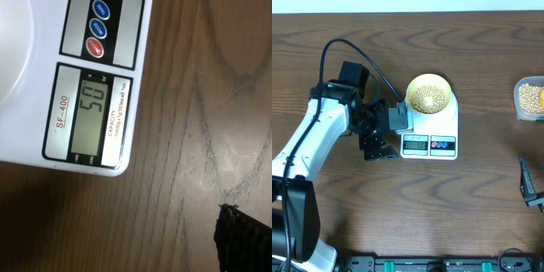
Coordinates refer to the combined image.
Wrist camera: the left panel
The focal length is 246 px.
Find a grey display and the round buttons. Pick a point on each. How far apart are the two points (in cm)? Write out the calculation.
Grey display: at (93, 113), depth ≈ 17.5 cm
Round buttons: at (96, 29), depth ≈ 17.9 cm
Gap in the image plane ≈ 6.2 cm
Depth gap = 17.9 - 17.5 = 0.4 cm
Distance = sqrt(gap in the image plane^2 + depth gap^2) = sqrt(6.2^2 + 0.4^2) = 6.2 cm
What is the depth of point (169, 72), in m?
0.203
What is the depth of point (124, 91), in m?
0.180
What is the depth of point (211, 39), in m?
0.209
